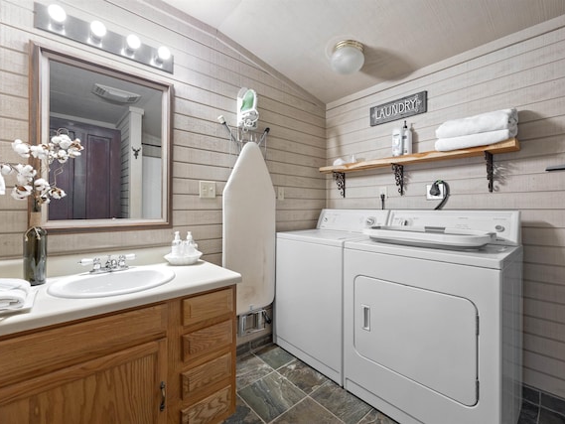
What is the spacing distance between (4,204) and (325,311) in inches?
71.7

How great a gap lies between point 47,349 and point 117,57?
4.97 ft

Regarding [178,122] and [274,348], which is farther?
[274,348]

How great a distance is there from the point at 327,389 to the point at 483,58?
7.87 feet

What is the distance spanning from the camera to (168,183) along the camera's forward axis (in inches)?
67.6

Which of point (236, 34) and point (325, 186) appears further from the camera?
point (325, 186)

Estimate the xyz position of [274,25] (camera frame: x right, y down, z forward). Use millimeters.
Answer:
(-53, -1302, 1857)

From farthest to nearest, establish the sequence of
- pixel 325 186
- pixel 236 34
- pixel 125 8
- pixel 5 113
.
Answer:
pixel 325 186 > pixel 236 34 > pixel 125 8 > pixel 5 113

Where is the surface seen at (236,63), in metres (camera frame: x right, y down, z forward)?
(-0.35, -1.16, 2.07)

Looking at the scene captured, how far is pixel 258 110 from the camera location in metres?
2.22

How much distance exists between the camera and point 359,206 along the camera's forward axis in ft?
7.87

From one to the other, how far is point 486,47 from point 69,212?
270 cm

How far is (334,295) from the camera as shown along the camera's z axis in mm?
1743

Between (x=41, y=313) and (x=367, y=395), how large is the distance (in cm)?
165

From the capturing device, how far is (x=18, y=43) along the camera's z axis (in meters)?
1.30

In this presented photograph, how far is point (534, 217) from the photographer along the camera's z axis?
5.07ft

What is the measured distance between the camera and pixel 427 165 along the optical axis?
1986mm

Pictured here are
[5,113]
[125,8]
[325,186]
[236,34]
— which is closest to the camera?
[5,113]

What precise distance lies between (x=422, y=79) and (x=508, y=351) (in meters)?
1.84

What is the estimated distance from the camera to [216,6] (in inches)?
68.8

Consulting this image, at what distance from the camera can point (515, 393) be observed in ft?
4.43

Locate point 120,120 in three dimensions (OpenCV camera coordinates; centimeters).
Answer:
(-95, -54, 159)

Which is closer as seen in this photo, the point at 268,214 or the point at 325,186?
the point at 268,214
